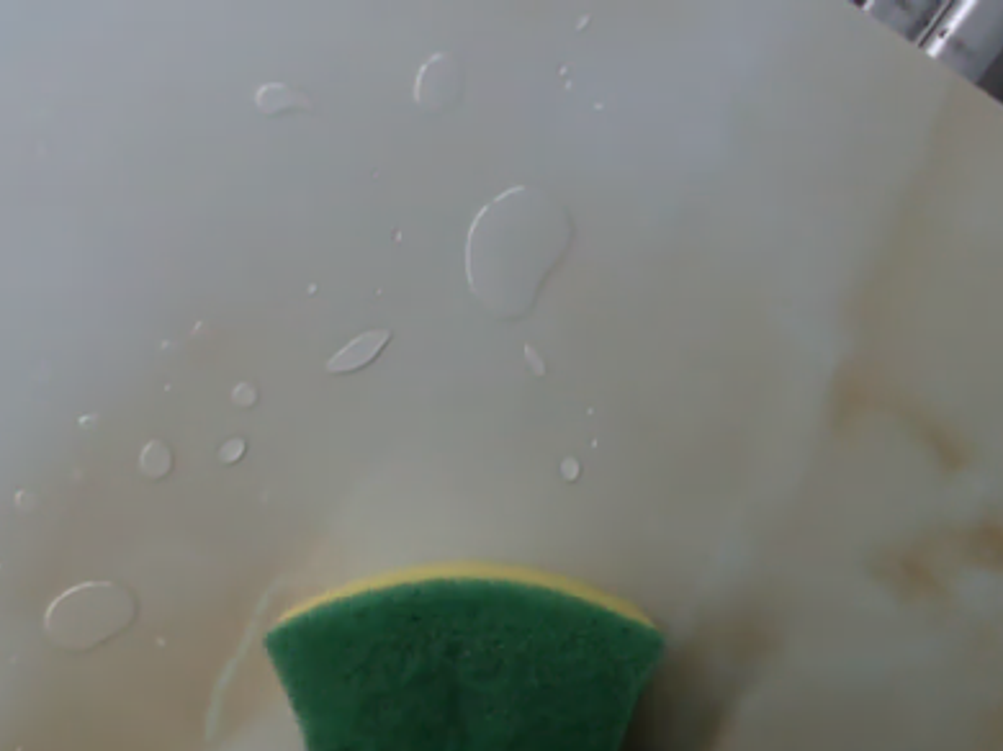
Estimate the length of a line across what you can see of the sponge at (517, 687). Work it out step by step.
True size ≈ 5.7 cm
Edges: (289, 698), (643, 681)
Size in the image = sqrt((643 - 289)^2 + (698 - 681)^2) = 354 px
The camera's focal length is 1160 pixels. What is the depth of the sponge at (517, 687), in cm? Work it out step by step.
Depth = focal length * true size / size in the image = 1160 * 5.7 / 354 = 18.7 cm
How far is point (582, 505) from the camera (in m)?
0.263
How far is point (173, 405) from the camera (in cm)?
25.9
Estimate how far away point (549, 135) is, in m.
0.259
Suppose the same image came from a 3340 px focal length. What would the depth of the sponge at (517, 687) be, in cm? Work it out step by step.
Depth = focal length * true size / size in the image = 3340 * 5.7 / 354 = 53.8 cm
